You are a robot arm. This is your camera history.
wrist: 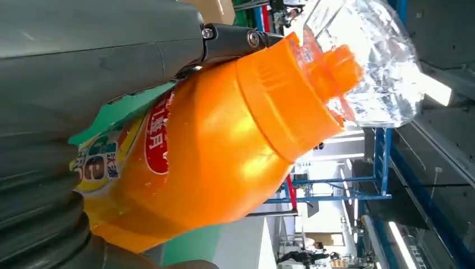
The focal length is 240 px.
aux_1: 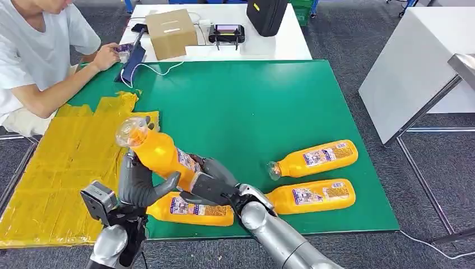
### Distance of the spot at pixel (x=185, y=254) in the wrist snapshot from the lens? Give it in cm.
Roughly 65.8 centimeters.

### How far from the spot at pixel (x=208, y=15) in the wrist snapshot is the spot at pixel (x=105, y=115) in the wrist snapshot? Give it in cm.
Roughly 51.2 centimeters.

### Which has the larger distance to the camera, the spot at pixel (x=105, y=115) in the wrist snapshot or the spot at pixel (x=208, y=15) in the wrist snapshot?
The spot at pixel (x=208, y=15) in the wrist snapshot.

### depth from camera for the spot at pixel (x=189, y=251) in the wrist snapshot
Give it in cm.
Roughly 67.7 centimeters.

